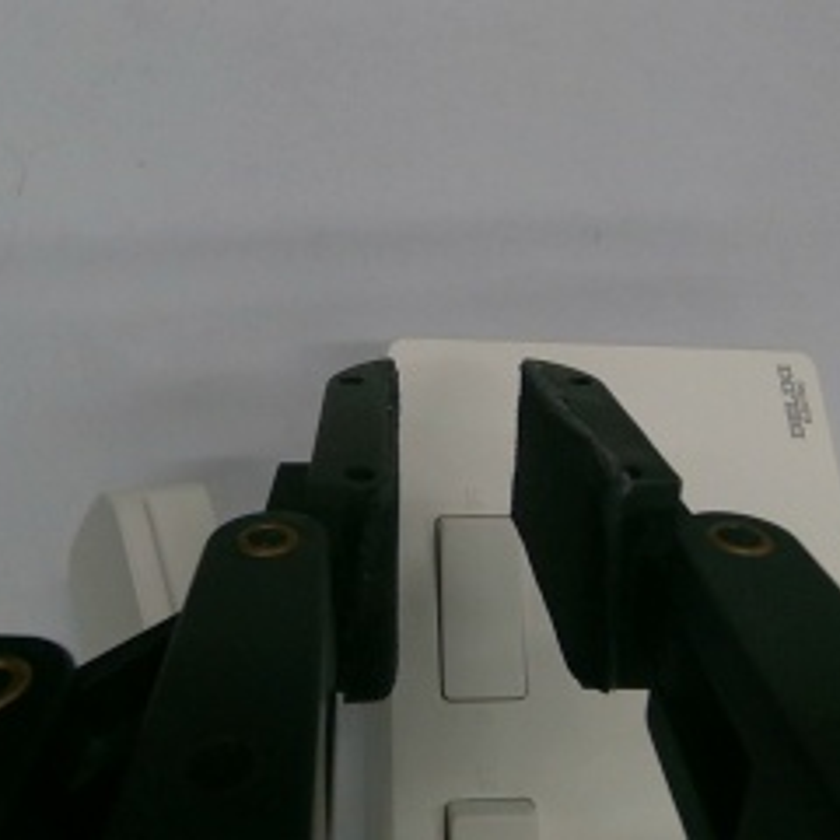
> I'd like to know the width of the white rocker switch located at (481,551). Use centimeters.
Approx. 1.3 cm.
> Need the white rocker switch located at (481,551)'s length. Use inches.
Approx. 1.1 in.
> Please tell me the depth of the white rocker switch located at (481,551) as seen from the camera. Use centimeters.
Approx. 12.8 cm.
